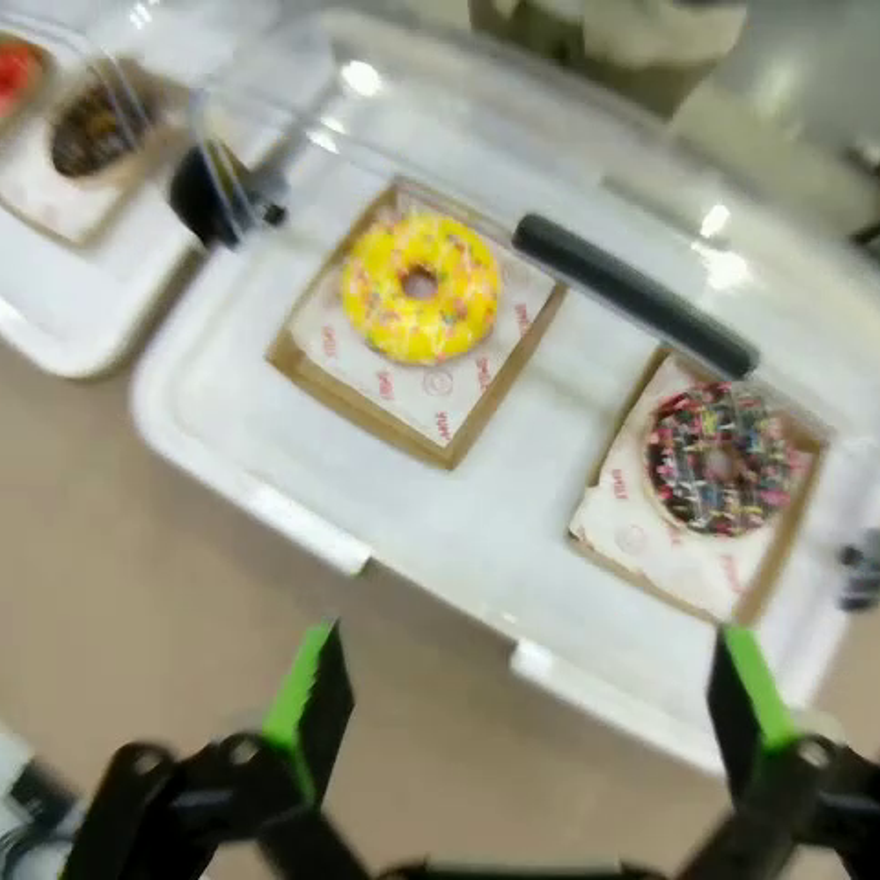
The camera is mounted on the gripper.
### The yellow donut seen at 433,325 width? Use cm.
9.3

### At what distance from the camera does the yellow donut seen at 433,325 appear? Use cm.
37.4

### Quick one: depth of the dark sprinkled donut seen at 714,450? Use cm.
37.4

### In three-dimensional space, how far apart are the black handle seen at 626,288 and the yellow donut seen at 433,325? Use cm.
18.2

